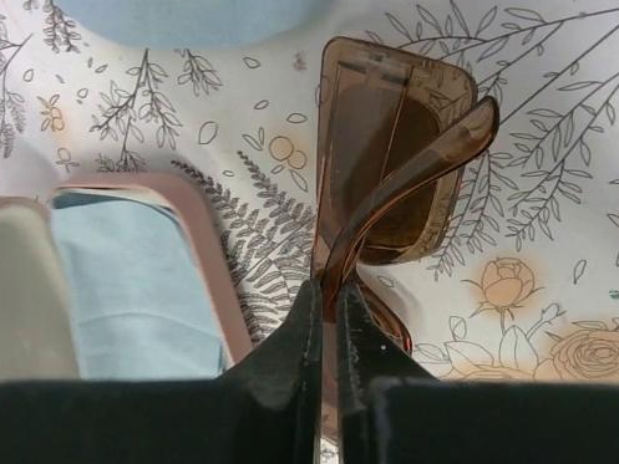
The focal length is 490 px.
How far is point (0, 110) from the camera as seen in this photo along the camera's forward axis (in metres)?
0.196

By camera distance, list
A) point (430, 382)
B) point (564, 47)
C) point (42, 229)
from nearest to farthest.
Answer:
1. point (430, 382)
2. point (564, 47)
3. point (42, 229)

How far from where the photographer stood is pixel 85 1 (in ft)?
0.506

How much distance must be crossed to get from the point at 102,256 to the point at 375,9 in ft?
0.420

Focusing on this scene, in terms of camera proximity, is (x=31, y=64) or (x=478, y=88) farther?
(x=31, y=64)

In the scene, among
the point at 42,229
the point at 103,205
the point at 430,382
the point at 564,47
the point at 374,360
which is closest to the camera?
the point at 430,382

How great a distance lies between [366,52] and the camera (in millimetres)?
128

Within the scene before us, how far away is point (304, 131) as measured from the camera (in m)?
0.152

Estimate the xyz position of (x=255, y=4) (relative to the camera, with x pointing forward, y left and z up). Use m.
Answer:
(0.133, 0.014, 0.062)

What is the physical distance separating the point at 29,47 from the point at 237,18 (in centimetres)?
8.8

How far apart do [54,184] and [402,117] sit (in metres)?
0.152

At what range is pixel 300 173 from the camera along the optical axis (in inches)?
6.30

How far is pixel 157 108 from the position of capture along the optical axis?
0.169 meters

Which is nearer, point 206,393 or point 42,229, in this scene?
point 206,393

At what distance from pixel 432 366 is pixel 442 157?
3.56 inches

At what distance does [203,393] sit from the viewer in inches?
1.30

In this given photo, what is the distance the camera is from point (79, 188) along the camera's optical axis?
0.172 meters

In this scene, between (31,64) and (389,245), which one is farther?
(31,64)

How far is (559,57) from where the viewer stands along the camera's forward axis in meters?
0.117

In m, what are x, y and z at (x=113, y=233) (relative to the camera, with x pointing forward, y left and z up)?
(0.176, 0.069, 0.000)

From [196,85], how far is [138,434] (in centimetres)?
14.3

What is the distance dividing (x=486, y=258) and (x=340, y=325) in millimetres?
65

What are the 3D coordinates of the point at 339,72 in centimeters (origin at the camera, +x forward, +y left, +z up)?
(13.2, -0.8, 4.3)
